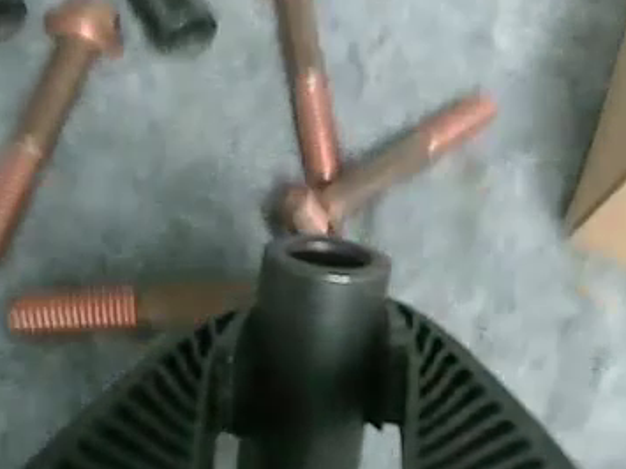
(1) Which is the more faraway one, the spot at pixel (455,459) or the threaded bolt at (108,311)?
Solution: the threaded bolt at (108,311)
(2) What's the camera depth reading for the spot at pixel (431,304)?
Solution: 7.7 inches
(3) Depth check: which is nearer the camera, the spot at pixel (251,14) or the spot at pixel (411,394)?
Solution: the spot at pixel (411,394)
